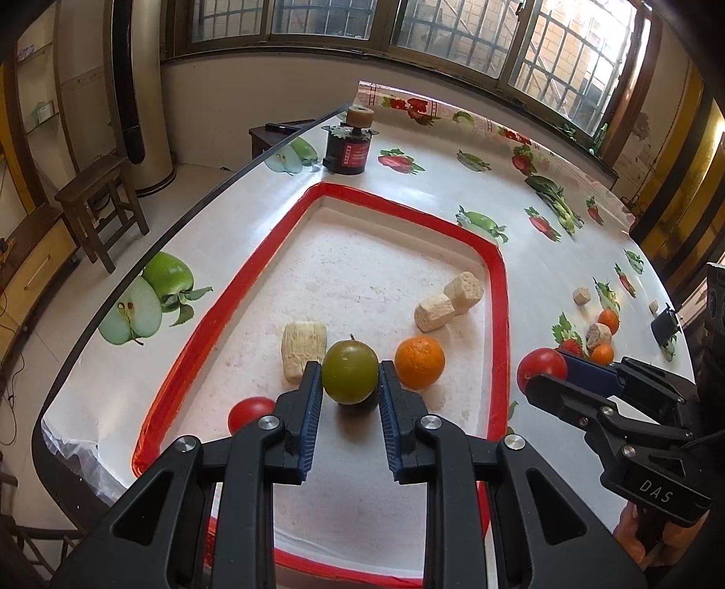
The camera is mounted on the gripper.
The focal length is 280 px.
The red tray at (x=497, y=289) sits 0.238 metres from the camera.
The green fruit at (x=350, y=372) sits 0.113 metres from the camera.
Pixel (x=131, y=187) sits 1.012 metres from the camera.
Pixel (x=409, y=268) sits 0.255 metres from the camera.
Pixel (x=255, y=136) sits 1.026 metres from the camera.
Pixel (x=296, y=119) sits 1.284 metres from the camera.
